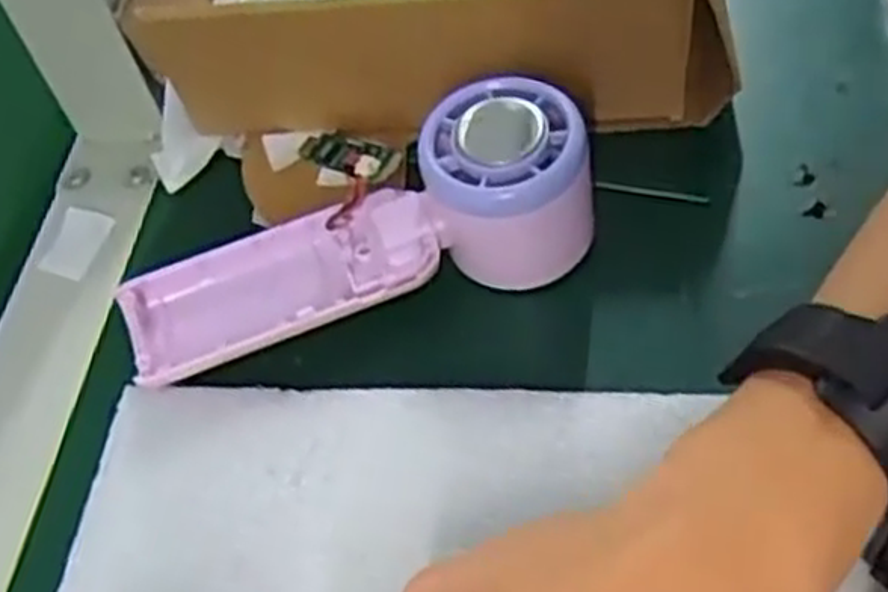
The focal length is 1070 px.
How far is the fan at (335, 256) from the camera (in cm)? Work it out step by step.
Edge pixels: (119, 287), (590, 164)
Physical size ≈ 17.1 cm
Apparent size = √((590 - 119)² + (287 - 164)²) = 487 px
Depth = focal length · physical size / apparent size = 1070 · 17.1 / 487 = 37.6 cm
